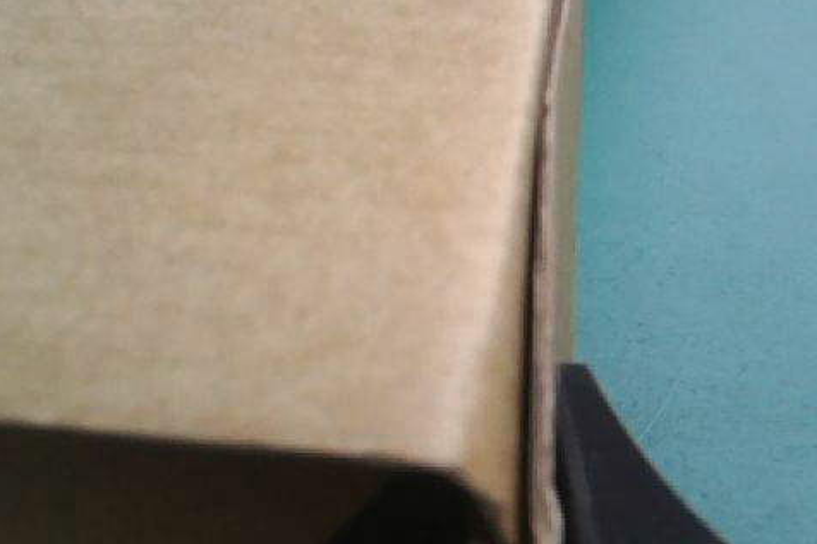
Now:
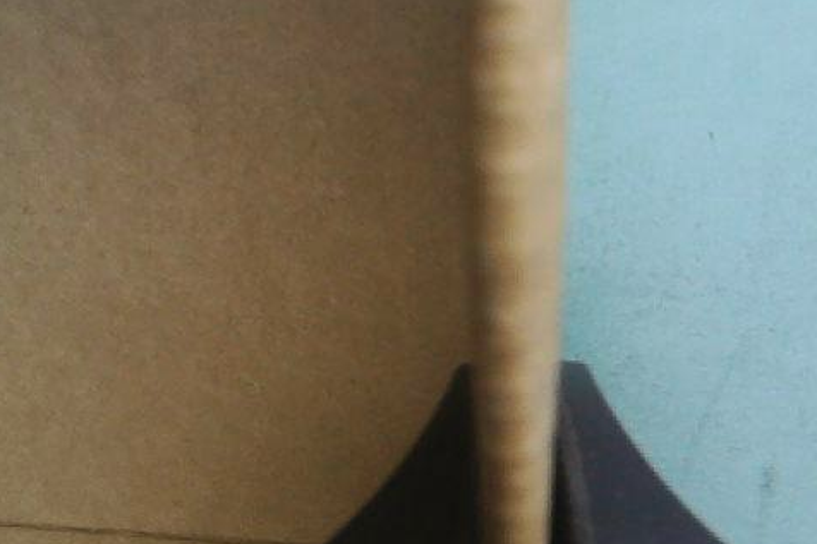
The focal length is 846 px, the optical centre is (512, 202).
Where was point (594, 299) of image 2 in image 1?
[729, 427]
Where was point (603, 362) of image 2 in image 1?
[741, 510]
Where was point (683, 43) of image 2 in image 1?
out of view
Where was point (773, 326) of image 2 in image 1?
out of view
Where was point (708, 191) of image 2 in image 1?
out of view
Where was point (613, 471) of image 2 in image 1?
on the gripper
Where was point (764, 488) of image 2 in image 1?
out of view
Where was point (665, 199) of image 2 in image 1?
out of view
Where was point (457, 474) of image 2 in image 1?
on the gripper
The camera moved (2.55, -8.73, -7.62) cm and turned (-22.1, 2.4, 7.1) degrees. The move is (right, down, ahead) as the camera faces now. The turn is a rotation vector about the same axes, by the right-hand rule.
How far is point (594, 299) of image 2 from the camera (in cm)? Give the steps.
In image 1: (729, 427)
Lens distortion: small
Without the rotation = (729, 427) rotated by (22.1, -2.4, -7.1) degrees = (693, 70)
Parallax in y = 70 - 299 = -229 px
Pixels from centre = 70 - 202 = -132 px
Depth = (focal length · move down - pixels from centre · move ahead) / parallax = (846 · (-8.73) - (-132) · (-7.62)) / (-229) = (-7385.58 - 1005.84) / (-229) = -8391.42 / (-229) = 36.6 cm
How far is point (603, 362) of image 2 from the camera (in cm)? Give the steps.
In image 1: (741, 510)
Lens distortion: small
Without the rotation = (741, 510) rotated by (22.1, -2.4, -7.1) degrees = (706, 144)
Parallax in y = 144 - 362 = -218 px
Pixels from centre = 144 - 202 = -58 px
Depth = (focal length · move down - pixels from centre · move ahead) / parallax = (846 · (-8.73) - (-58) · (-7.62)) / (-218) = (-7385.58 - 441.96) / (-218) = -7827.54 / (-218) = 35.9 cm
